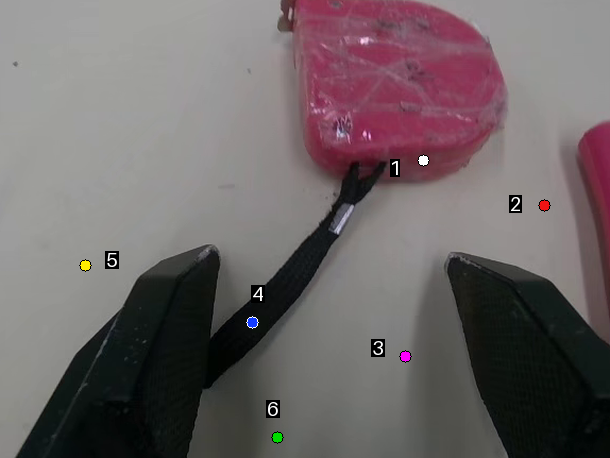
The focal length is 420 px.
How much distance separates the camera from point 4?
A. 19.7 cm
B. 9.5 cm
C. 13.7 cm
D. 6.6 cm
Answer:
B
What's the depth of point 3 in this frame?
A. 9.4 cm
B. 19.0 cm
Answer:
A
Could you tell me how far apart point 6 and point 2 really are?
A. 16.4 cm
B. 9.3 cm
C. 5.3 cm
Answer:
B
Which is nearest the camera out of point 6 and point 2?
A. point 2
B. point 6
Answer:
B
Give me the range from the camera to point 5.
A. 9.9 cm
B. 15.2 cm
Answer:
A
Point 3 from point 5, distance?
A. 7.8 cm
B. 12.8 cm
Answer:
A
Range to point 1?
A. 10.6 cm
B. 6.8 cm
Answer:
A
